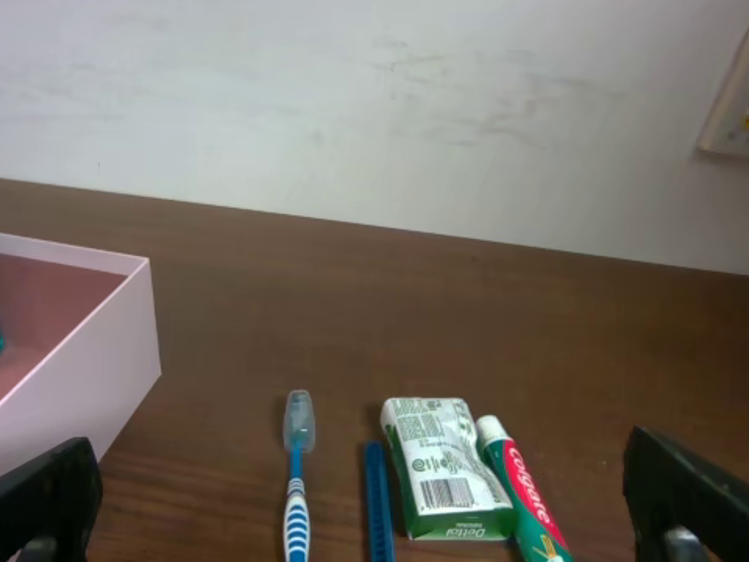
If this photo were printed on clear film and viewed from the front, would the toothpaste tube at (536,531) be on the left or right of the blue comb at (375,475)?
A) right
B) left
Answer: A
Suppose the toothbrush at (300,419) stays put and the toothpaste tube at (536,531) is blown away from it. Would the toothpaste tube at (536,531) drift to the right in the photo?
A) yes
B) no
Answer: A
